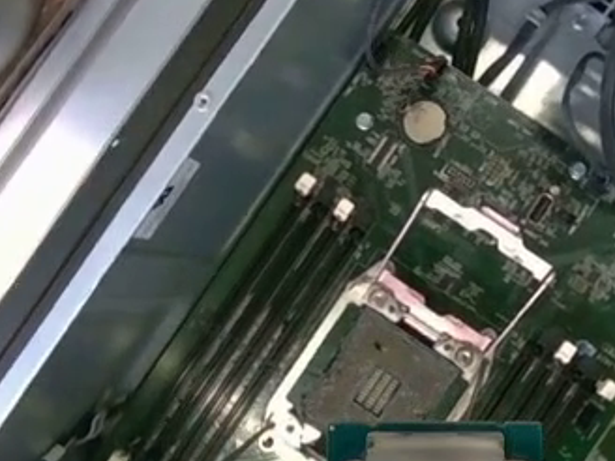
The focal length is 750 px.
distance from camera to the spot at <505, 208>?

33.3 cm from the camera.

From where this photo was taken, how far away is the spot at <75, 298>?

20.2 cm, roughly.

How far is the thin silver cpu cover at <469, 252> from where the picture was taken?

33.4 cm from the camera.

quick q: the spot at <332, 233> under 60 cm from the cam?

yep

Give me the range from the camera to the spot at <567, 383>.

31.9 cm.

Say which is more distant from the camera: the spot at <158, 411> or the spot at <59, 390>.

The spot at <158, 411>, by depth.

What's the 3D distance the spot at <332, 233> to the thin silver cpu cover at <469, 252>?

Roughly 6.3 cm in a straight line.

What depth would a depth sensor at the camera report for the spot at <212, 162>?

It's roughly 25.6 cm from the lens.

